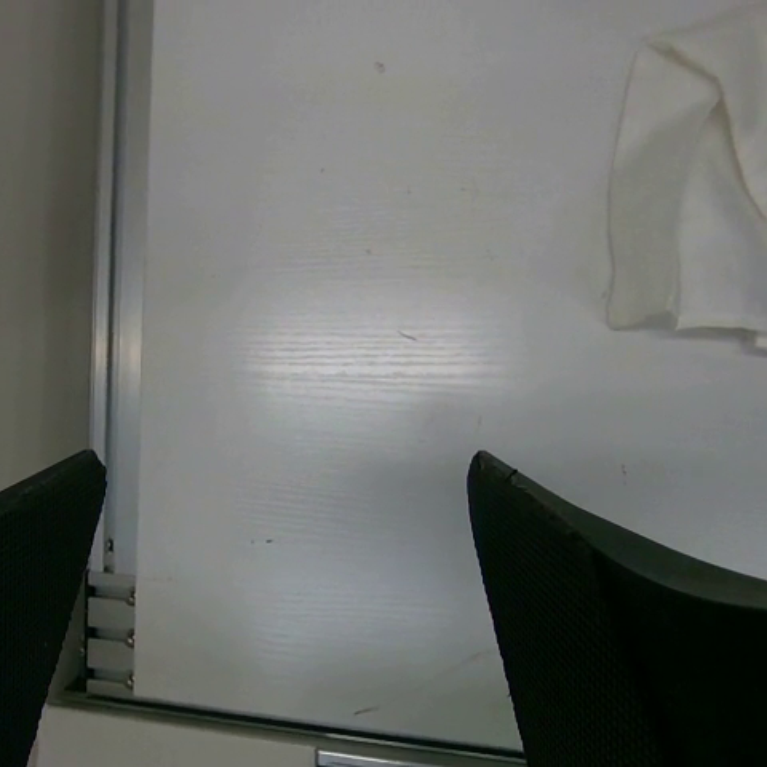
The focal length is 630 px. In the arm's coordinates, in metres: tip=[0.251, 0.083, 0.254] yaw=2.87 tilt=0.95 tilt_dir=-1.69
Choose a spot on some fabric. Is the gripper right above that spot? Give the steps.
Fabric: pixel (713, 198)
Spot straight below the gripper: (379, 437)
Gap right in the picture ≈ 0.189 m
Gap up in the picture ≈ 0.137 m
Picture right, in the arm's axes = (cos(yaw), sin(yaw)) = (cos(2.87), sin(2.87)) = (-0.963, 0.268)
Picture up, in the arm's axes = (-sin(yaw), cos(yaw)) = (-0.268, -0.963)
Move = gap right × picture right + gap up × picture up = 0.189 × (-0.963, 0.268) + 0.137 × (-0.268, -0.963) = (-0.219, -0.081) m
Target = tip + move = (0.251, 0.083) + (-0.219, -0.081) = (0.032, 0.002) m
Length of the move = √((-0.219)² + (-0.081)²) = 0.233 m
Lined up (within 0.02 m)? 0.233 ≥ 0.02, so no
